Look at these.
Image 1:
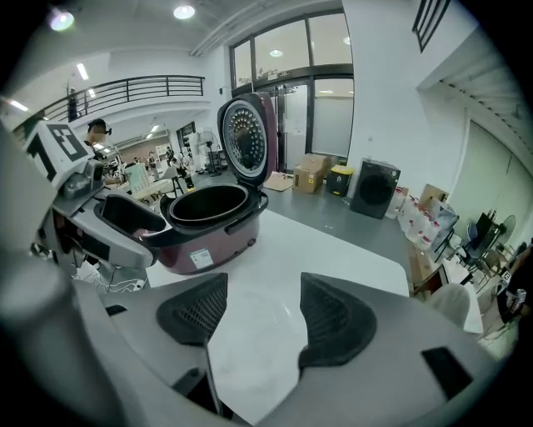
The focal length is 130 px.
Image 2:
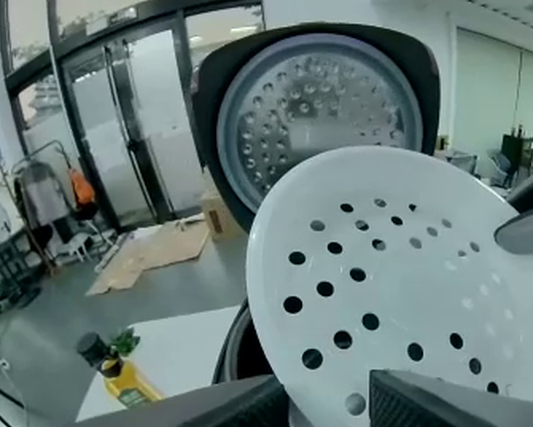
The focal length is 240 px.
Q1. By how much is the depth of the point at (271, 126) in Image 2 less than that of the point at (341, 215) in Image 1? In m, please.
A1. 1.56 m

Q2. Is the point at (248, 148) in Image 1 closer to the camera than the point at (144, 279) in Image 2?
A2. Yes

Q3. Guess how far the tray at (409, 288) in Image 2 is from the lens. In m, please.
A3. About 0.12 m

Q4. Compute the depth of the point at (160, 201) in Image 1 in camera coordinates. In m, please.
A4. About 0.31 m

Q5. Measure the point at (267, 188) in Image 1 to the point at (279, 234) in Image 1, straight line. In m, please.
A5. About 2.37 m

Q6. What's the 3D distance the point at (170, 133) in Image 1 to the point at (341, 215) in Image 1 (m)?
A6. About 7.54 m

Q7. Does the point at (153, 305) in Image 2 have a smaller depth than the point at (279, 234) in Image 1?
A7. No

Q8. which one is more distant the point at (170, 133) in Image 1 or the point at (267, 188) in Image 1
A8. The point at (170, 133) in Image 1

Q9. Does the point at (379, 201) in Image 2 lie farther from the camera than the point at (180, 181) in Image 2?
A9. No

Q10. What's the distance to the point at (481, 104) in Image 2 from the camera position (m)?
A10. About 2.61 m

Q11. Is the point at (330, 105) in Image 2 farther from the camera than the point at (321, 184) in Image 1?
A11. No

